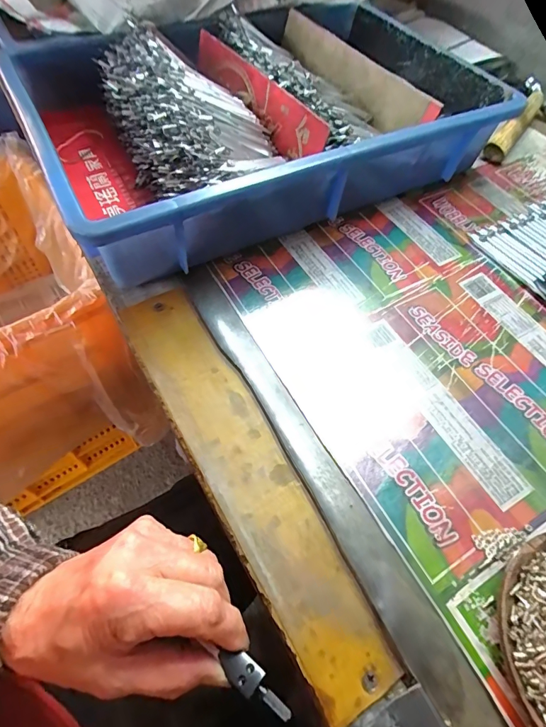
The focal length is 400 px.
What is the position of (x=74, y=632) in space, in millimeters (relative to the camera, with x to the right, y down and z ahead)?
(-88, 119, 179)

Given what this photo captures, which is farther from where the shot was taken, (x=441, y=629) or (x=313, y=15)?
(x=313, y=15)

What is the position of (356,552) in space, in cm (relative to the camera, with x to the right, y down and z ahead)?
(4.8, 10.8, 23.5)

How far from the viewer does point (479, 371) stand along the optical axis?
311 millimetres

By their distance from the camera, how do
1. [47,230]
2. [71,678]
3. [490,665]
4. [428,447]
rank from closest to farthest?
[71,678] → [490,665] → [428,447] → [47,230]

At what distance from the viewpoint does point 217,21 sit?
1.331ft

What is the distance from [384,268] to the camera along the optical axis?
0.357m

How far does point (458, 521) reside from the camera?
252mm

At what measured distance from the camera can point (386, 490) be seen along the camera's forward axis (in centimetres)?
25.6

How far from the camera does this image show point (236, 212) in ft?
1.016

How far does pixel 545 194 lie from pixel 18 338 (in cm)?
58.5

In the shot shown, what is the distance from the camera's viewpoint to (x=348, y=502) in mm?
250

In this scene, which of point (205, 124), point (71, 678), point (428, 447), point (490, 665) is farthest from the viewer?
point (205, 124)

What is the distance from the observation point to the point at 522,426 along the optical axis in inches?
11.40

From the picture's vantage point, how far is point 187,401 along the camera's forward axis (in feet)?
0.910

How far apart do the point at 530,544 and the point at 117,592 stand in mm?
222

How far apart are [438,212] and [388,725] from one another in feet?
1.306

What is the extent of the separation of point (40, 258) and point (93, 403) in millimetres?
325

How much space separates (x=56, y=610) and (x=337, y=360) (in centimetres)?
22.3

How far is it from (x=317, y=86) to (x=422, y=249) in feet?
0.568

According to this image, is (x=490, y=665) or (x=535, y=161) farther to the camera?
(x=535, y=161)

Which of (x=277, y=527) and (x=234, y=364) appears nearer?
(x=277, y=527)

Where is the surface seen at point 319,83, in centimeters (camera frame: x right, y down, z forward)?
(4.1, -24.9, 35.0)
